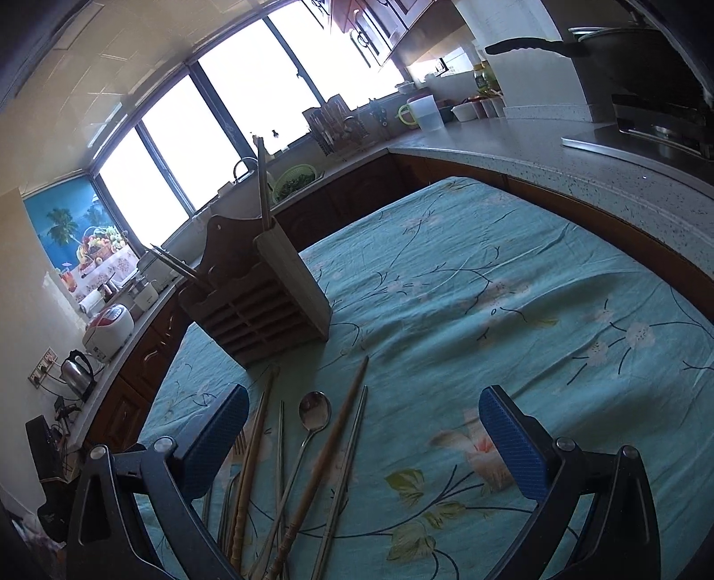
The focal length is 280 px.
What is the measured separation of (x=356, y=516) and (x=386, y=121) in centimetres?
168.4

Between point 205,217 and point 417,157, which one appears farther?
point 205,217

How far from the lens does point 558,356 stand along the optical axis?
0.483 feet

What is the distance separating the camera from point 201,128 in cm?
137.6

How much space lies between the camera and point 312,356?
0.931 ft

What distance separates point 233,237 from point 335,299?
15.0 centimetres

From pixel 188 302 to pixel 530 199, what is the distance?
47.3cm

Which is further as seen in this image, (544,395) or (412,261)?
(412,261)

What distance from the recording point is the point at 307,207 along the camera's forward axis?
1.195m

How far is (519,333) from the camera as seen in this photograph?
0.586ft

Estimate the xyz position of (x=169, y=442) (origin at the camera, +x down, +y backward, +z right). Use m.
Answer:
(0.043, -0.062, -0.060)

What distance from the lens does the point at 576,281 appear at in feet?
0.563

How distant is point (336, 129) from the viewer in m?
1.297

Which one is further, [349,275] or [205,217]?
[205,217]

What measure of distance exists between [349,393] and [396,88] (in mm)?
1893

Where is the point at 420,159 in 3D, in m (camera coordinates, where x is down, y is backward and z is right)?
(-0.453, -0.750, 0.178)

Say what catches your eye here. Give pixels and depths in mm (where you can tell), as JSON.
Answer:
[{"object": "teal floral tablecloth", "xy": [491, 304], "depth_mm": 214}, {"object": "wooden utensil holder", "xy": [268, 299], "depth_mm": 264}, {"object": "metal spoon", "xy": [314, 411], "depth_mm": 212}, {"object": "pan", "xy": [624, 48]}, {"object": "stone counter", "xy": [579, 155]}, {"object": "dish rack", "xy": [332, 122], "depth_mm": 1279}]

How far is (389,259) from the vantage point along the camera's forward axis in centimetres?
35.9
